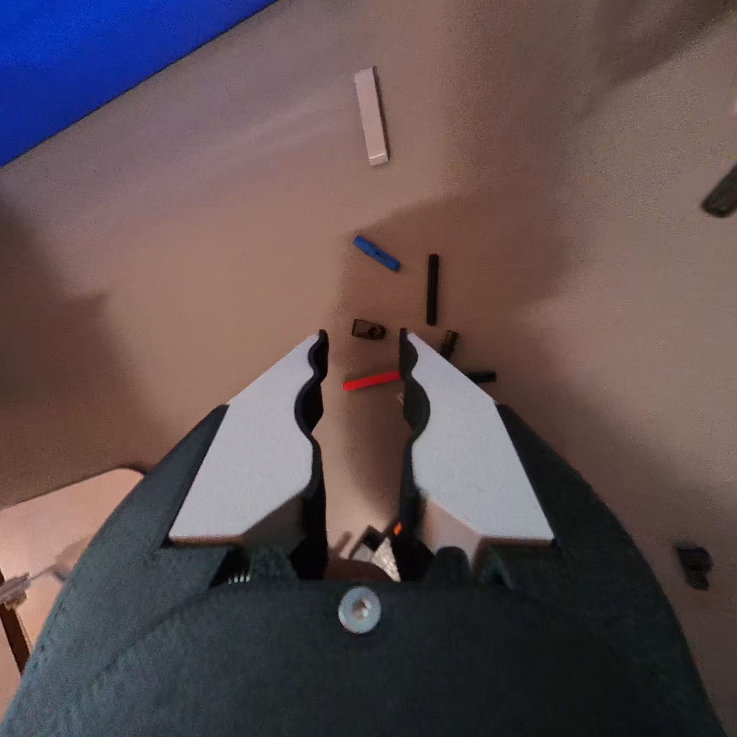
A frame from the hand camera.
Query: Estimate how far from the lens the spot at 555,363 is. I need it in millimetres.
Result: The spot at 555,363 sits about 152 millimetres away.
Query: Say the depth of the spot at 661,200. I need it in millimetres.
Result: Roughly 137 millimetres.
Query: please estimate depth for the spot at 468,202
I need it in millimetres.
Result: About 153 millimetres from the camera.
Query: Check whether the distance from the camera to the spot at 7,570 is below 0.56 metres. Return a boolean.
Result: true
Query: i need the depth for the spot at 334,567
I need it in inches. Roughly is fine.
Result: Approximately 7 inches.
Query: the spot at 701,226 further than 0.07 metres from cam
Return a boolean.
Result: true
